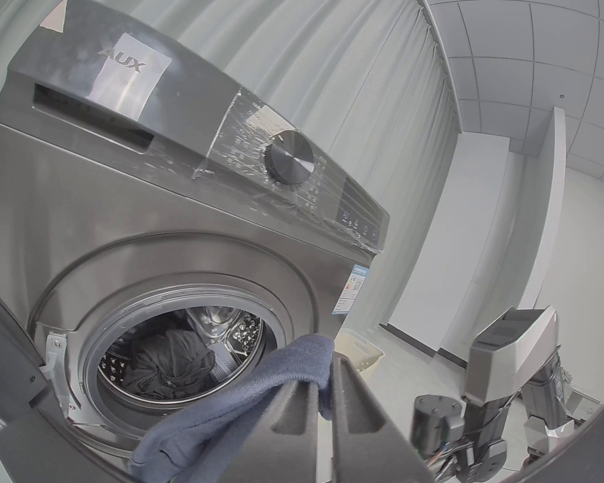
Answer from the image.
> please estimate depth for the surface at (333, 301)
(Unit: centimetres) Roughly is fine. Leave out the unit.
38
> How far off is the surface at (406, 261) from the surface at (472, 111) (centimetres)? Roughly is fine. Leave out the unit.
215
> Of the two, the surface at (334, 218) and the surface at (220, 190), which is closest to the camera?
surface at (220, 190)
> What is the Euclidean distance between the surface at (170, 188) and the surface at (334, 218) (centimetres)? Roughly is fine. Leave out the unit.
21
